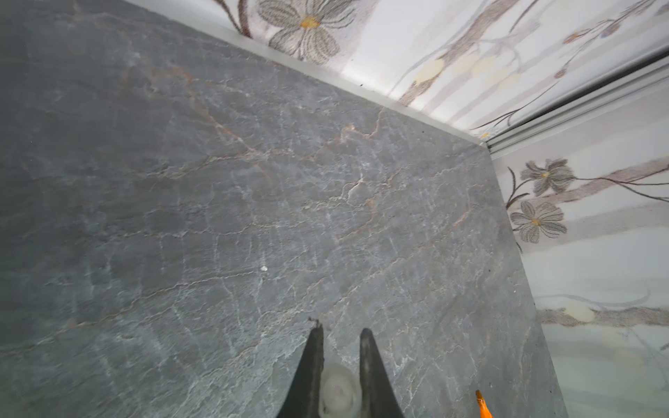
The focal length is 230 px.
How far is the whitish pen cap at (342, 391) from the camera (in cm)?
6.0
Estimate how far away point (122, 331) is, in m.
0.127
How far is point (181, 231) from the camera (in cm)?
15.5
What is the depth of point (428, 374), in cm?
25.9
